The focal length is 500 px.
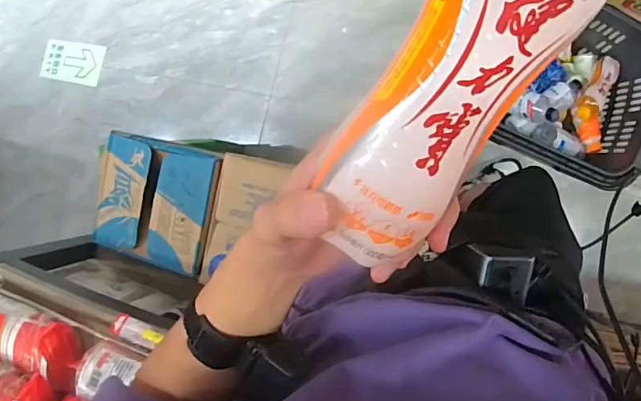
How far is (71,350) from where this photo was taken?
596 mm

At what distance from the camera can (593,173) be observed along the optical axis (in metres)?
0.933

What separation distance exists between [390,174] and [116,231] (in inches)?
30.91

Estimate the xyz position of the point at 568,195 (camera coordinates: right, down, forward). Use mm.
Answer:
(756, -13, 1387)

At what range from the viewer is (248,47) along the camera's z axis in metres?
1.423

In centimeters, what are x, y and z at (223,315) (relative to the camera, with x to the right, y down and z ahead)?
(-6.8, 8.0, 33.6)

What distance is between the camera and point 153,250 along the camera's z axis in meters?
0.869

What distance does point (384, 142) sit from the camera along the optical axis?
20.5 cm

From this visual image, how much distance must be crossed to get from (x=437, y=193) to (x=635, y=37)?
1022 mm

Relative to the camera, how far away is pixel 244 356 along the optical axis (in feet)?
1.159

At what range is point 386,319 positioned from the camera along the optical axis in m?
0.370

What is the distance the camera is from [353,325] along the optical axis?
37.5cm

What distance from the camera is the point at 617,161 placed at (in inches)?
38.48

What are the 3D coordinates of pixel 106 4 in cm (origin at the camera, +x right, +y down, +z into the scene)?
(-68.7, -61.3, 138.6)
